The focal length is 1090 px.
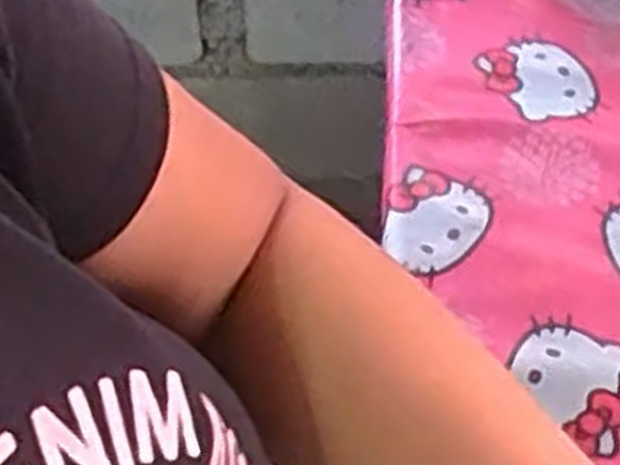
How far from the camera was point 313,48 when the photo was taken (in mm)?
1341

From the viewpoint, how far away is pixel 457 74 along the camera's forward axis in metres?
0.772

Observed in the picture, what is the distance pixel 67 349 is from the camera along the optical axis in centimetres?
27.8

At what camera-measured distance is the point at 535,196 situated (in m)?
0.709

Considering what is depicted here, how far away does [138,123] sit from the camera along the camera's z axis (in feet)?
1.104

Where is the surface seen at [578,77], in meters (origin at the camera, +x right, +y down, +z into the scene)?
(0.192, -0.111, 0.767)

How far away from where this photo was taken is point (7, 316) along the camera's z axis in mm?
263

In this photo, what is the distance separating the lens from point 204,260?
0.368m

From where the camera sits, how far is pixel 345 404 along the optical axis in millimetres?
362

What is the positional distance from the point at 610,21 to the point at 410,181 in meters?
0.213

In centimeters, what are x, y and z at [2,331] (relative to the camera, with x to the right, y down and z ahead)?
(-7.2, 2.3, 26.1)

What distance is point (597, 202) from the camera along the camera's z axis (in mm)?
706

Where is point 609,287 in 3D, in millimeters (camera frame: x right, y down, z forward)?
(185, 34, 669)
